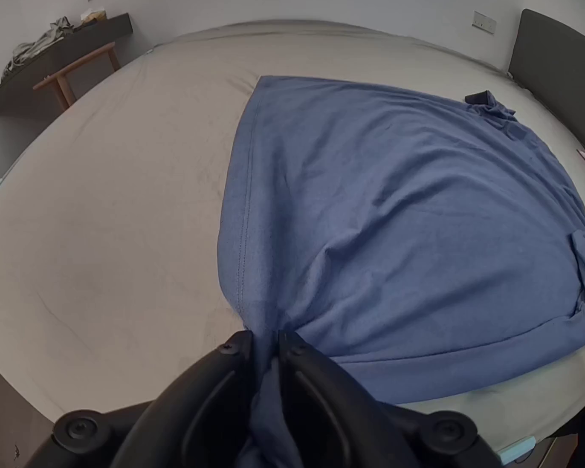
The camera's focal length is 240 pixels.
From the lens, the spot at pixel (475, 243) is about one hundred ninety-three millimetres away.
Given the spot at pixel (299, 80) and the spot at pixel (108, 380), the farther one from the lens is the spot at pixel (299, 80).
From the camera's viewpoint, the closer of the spot at pixel (197, 322) and the spot at pixel (293, 24) is the spot at pixel (197, 322).
Looking at the spot at pixel (125, 176) and the spot at pixel (179, 65), what sits nearer the lens is the spot at pixel (125, 176).
Measured in 3D, the distance from the spot at pixel (197, 322) to the spot at pixel (108, 380) is ninety-one millimetres.
